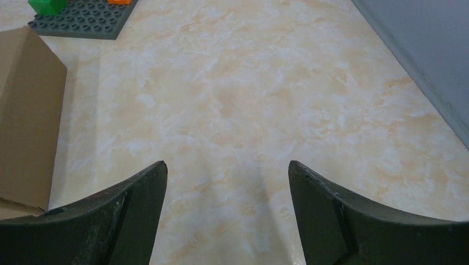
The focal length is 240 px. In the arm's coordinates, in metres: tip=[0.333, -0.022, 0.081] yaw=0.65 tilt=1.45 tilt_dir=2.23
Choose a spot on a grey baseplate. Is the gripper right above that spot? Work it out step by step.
Grey baseplate: pixel (92, 19)
Going straight down, the gripper lands at: (234, 201)
Error right in the picture ≈ -0.197 m
Error up in the picture ≈ 0.251 m
Picture right, in the arm's axes = (cos(yaw), sin(yaw)) = (cos(0.65), sin(0.65)) = (0.796, 0.605)
Picture up, in the arm's axes = (-sin(yaw), cos(yaw)) = (-0.605, 0.796)
Move = error right × picture right + error up × picture up = -0.197 × (0.796, 0.605) + 0.251 × (-0.605, 0.796) = (-0.309, 0.081) m
New position = tip + move = (0.333, -0.022) + (-0.309, 0.081) = (0.024, 0.059) m
Length of the move = √((-0.309)² + 0.081²) = 0.319 m
Lined up (within 0.02 m)? 0.319 ≥ 0.02, so no
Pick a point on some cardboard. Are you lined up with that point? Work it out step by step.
Cardboard: pixel (33, 70)
Going straight down, the gripper lands at: (234, 201)
Error right in the picture ≈ -0.197 m
Error up in the picture ≈ 0.119 m
Picture right, in the arm's axes = (cos(yaw), sin(yaw)) = (cos(0.65), sin(0.65)) = (0.796, 0.605)
Picture up, in the arm's axes = (-sin(yaw), cos(yaw)) = (-0.605, 0.796)
Move = error right × picture right + error up × picture up = -0.197 × (0.796, 0.605) + 0.119 × (-0.605, 0.796) = (-0.229, -0.024) m
New position = tip + move = (0.333, -0.022) + (-0.229, -0.024) = (0.104, -0.046) m
Length of the move = √((-0.229)² + (-0.024)²) = 0.230 m
Lined up (within 0.02 m)? 0.230 ≥ 0.02, so no
